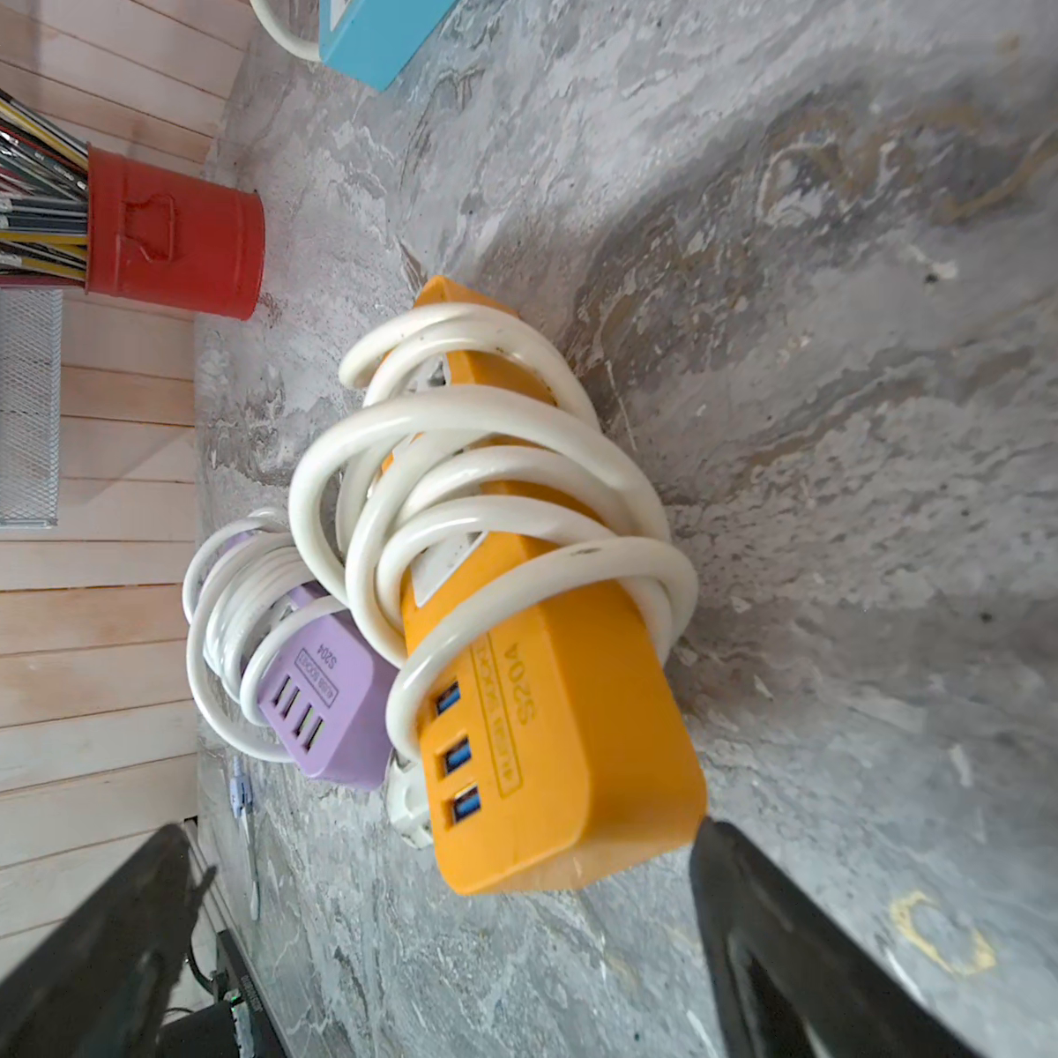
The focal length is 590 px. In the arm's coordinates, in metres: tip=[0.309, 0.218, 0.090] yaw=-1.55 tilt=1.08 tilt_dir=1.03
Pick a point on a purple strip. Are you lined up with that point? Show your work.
Purple strip: at (318, 707)
Spot straight below the gripper: (533, 832)
Offset right in the picture ≈ -0.143 m
Offset up in the picture ≈ -0.014 m, ignoring height (the point only appears above the landing spot because of the viewpoint)
Picture right, in the arm's axes = (cos(yaw), sin(yaw)) = (cos(-1.55), sin(-1.55)) = (0.021, -1.000)
Picture up, in the arm's axes = (-sin(yaw), cos(yaw)) = (1.000, 0.021)
Move = offset right * picture right + offset up * picture up = -0.143 * (0.021, -1.000) + (-0.014) * (1.000, 0.021) = (-0.017, 0.143) m
Goal = tip + move = (0.309, 0.218) + (-0.017, 0.143) = (0.292, 0.361) m
Distance to move = sqrt((-0.017)^2 + 0.143^2) = 0.144 m
Lined up (within 0.02 m)? 0.144 >= 0.02, so no
